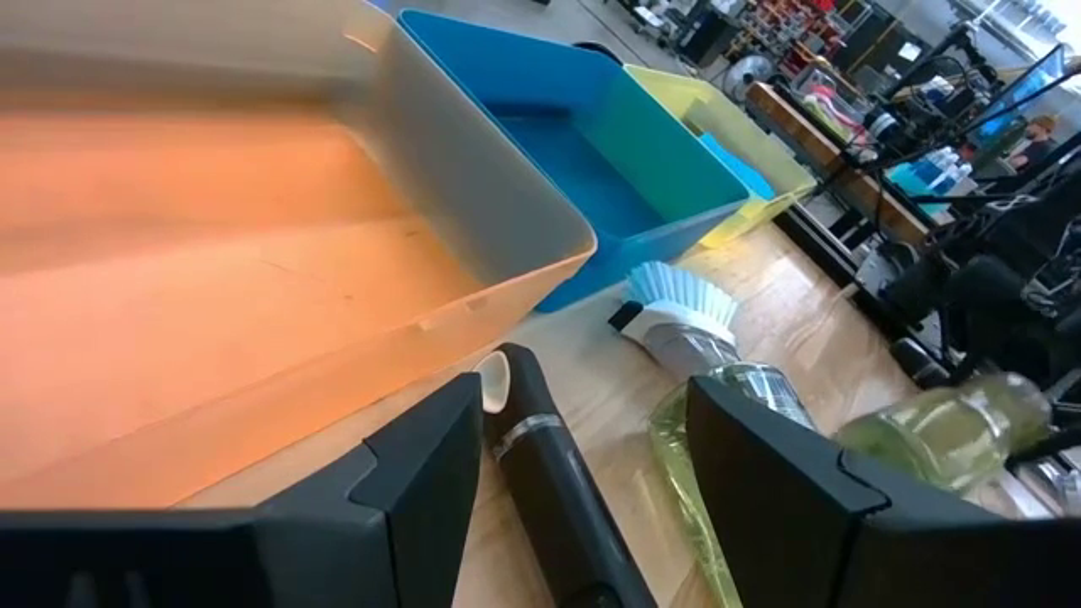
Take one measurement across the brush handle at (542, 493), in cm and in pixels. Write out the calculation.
Actual size ≈ 3.1 cm
Opposite edges: (515, 507), (588, 471)
Size in the image = sqrt((588 - 515)^2 + (507 - 471)^2) = 81 px
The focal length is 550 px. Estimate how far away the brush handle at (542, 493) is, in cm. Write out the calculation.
Depth = focal length * actual size / size in the image = 550 * 3.1 / 81 = 21.0 cm
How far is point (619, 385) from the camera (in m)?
0.309
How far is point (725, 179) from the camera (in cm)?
45.7
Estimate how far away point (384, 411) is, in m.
0.217
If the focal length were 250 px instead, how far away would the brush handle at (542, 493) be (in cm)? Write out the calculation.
Depth = focal length * actual size / size in the image = 250 * 3.1 / 81 = 9.6 cm
